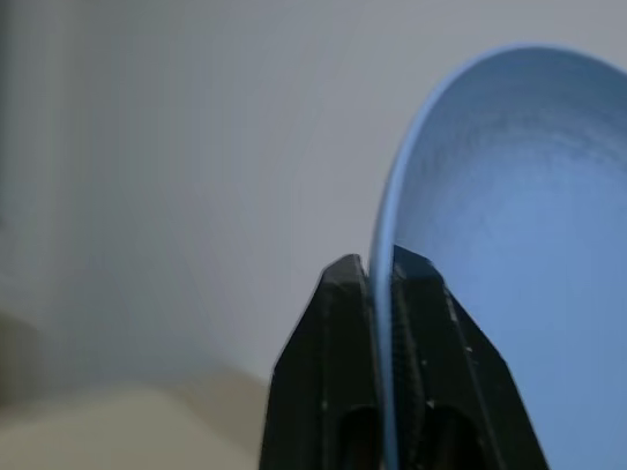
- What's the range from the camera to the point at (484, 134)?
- 12.7 centimetres.
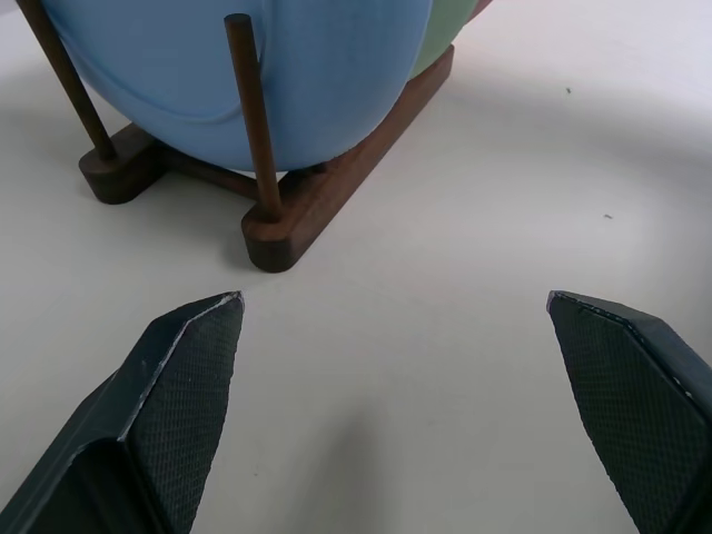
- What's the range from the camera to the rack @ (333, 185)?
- 20.2 centimetres.
